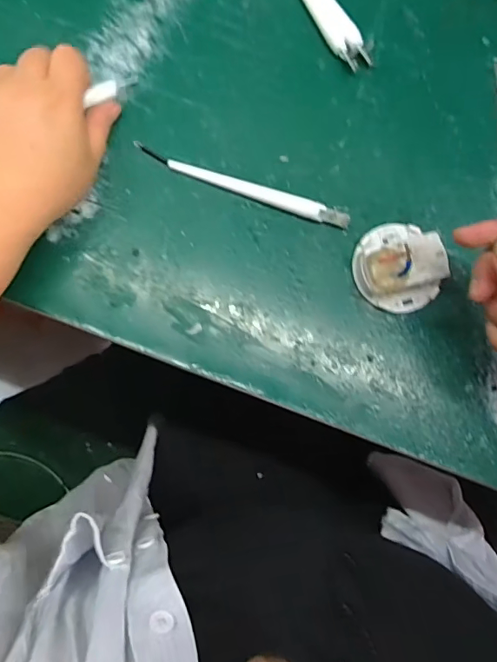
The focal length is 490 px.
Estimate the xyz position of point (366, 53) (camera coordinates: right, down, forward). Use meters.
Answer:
(0.087, -0.205, 0.359)

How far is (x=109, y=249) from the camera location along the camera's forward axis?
0.331m

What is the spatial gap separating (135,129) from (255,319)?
15.7cm

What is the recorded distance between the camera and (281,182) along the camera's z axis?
1.142ft

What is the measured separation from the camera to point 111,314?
0.325m

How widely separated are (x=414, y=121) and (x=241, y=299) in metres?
0.190

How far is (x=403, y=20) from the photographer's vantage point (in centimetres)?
37.5

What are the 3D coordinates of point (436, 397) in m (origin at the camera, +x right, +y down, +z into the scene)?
(0.131, 0.046, 0.339)

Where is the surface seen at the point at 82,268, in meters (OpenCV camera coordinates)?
(-0.112, -0.042, 0.327)

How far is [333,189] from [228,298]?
111 millimetres

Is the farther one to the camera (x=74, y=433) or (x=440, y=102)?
(x=74, y=433)

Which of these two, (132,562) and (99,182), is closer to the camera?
(132,562)

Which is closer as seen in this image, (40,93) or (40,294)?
(40,93)

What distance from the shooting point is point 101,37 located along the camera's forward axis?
34.8cm

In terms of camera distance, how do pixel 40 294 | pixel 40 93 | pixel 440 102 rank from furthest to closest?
pixel 440 102 → pixel 40 294 → pixel 40 93

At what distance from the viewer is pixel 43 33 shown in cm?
34.6

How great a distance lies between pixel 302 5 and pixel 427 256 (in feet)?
0.694

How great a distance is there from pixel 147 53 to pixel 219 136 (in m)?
0.081

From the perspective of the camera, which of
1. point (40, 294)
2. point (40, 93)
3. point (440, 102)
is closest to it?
point (40, 93)

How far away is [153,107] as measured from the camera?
0.346 m

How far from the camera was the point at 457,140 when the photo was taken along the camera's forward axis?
366 millimetres

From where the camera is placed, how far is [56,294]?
12.67 inches

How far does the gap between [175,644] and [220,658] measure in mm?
256
